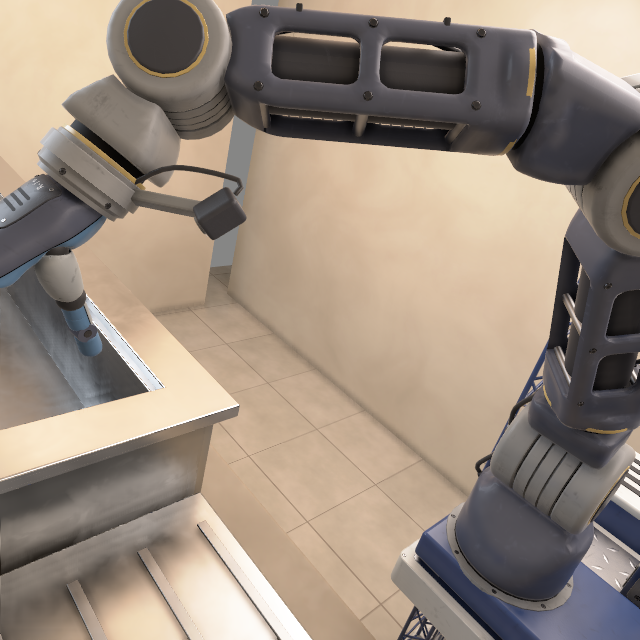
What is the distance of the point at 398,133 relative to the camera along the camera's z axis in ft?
1.212

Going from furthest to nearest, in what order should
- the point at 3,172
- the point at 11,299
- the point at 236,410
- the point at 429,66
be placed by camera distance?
the point at 3,172 > the point at 11,299 > the point at 236,410 > the point at 429,66

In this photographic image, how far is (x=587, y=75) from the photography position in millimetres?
311

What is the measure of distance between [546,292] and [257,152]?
1.629m

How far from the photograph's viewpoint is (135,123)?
308mm

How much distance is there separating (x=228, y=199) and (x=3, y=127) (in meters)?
2.049

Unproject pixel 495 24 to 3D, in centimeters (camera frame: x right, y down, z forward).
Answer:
(57.0, -95.9, 175.5)

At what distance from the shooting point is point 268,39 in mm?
313

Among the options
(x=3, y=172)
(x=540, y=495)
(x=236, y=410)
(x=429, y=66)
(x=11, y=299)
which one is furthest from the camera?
(x=3, y=172)

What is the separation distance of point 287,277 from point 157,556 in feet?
7.068

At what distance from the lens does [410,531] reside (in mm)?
1901

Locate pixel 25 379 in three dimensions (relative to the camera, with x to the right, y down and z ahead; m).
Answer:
(-0.491, 0.099, 0.902)

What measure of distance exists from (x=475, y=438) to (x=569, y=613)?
4.835 feet

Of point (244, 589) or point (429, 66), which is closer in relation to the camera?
point (429, 66)

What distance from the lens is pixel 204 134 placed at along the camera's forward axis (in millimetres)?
367

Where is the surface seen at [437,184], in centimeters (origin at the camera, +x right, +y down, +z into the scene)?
(43.6, -50.3, 200.6)

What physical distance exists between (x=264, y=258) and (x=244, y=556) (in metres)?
2.277

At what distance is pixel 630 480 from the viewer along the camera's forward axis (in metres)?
0.841

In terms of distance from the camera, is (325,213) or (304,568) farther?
(325,213)

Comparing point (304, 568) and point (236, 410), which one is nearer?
point (236, 410)

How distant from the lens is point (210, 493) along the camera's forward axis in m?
0.834

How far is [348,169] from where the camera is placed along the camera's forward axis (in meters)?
2.315

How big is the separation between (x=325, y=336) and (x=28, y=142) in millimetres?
1453
